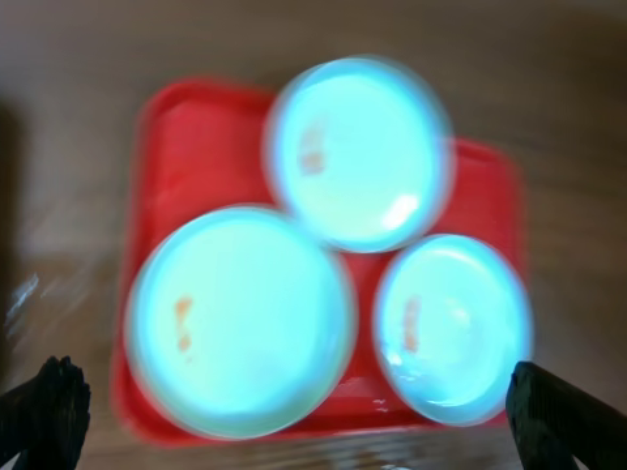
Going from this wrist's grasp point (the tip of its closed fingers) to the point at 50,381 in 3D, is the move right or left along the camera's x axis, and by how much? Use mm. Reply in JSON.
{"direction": "left", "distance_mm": 46}

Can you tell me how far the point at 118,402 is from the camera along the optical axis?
0.306 metres

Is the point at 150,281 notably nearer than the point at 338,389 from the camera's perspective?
Yes

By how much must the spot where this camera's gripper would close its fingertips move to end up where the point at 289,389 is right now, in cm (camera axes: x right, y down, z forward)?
(-1.7, 10.0, 27.1)

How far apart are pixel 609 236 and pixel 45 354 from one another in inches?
26.01

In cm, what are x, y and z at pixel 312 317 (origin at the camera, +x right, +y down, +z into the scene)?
(-0.1, 7.5, 38.5)

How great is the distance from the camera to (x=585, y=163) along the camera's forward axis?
0.583 metres

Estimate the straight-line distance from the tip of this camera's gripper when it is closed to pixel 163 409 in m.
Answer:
0.273

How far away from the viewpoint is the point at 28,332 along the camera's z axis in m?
0.299

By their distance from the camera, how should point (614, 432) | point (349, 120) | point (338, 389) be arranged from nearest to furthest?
point (614, 432) → point (338, 389) → point (349, 120)

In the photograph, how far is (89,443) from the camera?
0.304 metres

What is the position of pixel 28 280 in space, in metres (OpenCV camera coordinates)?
(-0.212, 0.033, 0.304)

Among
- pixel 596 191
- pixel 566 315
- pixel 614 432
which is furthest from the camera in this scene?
pixel 596 191

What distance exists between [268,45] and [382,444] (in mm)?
401

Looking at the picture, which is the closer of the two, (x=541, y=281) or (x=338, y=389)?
(x=338, y=389)

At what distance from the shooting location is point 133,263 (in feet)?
1.090

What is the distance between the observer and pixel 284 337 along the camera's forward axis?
37.2cm

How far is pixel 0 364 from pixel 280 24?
15.14 inches

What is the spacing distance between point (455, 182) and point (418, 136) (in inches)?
3.22

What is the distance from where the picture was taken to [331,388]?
38.0cm

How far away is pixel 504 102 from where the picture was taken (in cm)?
53.8

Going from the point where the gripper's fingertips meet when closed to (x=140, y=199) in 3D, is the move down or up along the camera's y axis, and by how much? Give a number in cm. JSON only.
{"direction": "up", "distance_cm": 6.4}

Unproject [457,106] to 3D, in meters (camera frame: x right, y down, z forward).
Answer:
(0.170, -0.152, 0.505)

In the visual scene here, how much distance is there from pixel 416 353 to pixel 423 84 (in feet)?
0.979

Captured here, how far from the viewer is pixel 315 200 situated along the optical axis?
400 millimetres

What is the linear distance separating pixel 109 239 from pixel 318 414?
23.3 cm

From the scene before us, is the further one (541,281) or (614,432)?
(541,281)
